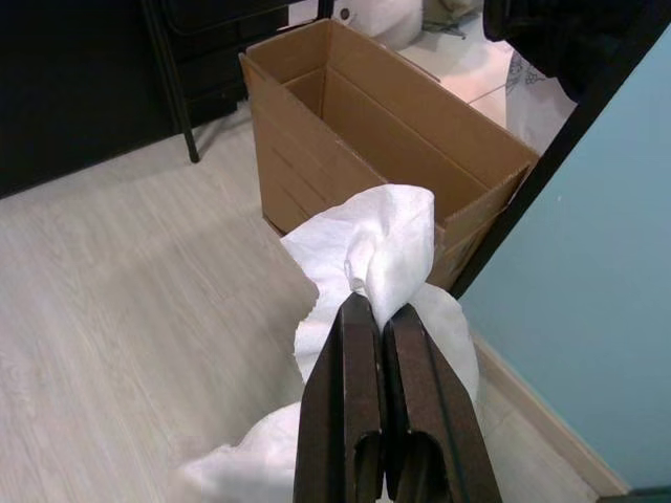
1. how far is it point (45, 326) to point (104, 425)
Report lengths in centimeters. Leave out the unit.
23.5
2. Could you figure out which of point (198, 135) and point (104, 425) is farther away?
point (198, 135)
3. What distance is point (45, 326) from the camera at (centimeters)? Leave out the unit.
81.3
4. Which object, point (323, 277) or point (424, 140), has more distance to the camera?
point (424, 140)
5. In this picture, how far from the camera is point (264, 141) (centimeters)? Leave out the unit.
75.1
